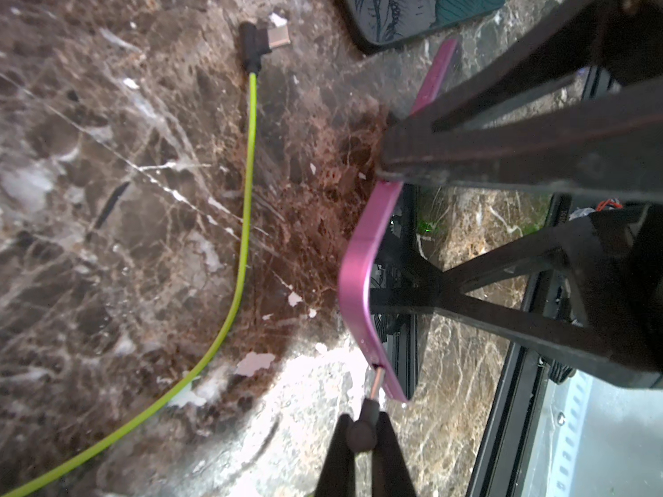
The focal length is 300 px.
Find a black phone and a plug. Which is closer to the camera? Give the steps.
Black phone: at (384, 23), depth: about 15.9 cm
Plug: at (260, 41), depth: about 11.9 cm
Comparison: 11.9 < 15.9
Answer: plug
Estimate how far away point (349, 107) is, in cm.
15.2
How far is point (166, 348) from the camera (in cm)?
10.4
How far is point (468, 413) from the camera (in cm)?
19.0
